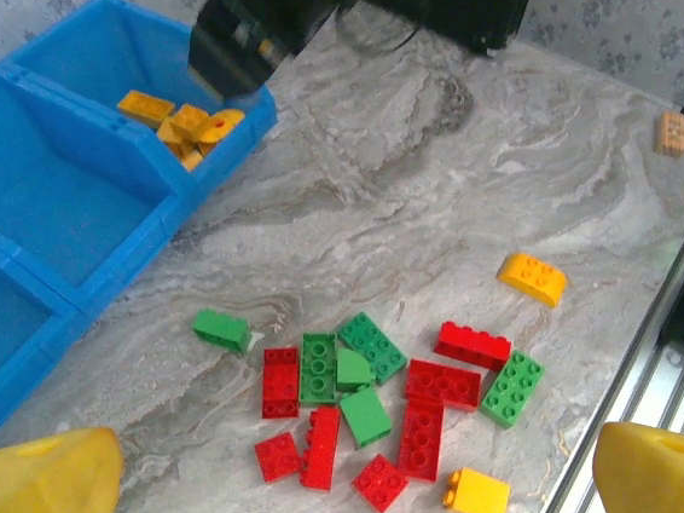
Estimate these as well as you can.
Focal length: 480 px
From the camera's spot, on which side of the green lego @ (225,330) should I tell someone to look for the green brick @ (509,393), left or right?
Answer: Right.
Moving the green brick @ (509,393) only sideways to close the gap with the green lego @ (225,330), does it go left or right?
Answer: Left.
